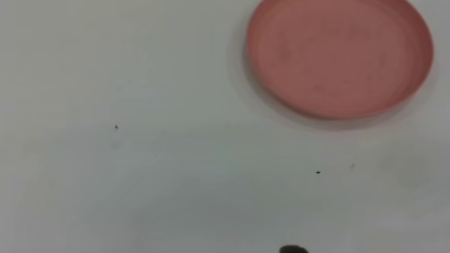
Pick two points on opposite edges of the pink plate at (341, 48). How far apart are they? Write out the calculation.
Actual span ≈ 19.9 cm
Opposite edges: (247, 48), (432, 48)
Span in pixels = 432 - 247 = 185 px
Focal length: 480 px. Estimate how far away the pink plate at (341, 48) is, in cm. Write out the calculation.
Depth = focal length * actual span / span in pixels = 480 * 19.9 / 185 = 51.6 cm
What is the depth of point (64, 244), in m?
0.443
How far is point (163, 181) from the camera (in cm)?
46.9
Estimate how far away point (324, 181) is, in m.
0.466
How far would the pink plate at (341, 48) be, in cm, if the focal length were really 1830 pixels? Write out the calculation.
Depth = focal length * actual span / span in pixels = 1830 * 19.9 / 185 = 196.8 cm
